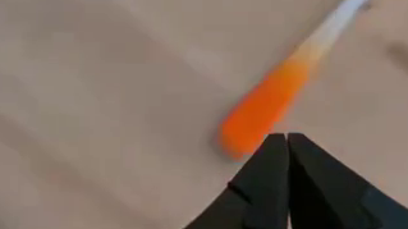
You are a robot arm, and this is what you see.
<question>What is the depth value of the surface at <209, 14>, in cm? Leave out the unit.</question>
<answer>15.4</answer>
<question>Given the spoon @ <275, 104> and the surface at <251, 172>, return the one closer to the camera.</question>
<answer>surface at <251, 172></answer>
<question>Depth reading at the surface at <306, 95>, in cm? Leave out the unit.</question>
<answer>15.1</answer>
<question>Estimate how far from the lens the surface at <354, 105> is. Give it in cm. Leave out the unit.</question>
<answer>14.8</answer>
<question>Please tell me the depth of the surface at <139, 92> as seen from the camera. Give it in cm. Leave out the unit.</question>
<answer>16.3</answer>
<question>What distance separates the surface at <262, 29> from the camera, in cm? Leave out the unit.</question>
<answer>15.1</answer>
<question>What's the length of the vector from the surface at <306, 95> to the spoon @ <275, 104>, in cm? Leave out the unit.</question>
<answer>1.2</answer>
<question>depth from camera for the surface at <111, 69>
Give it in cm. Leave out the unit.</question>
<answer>16.4</answer>
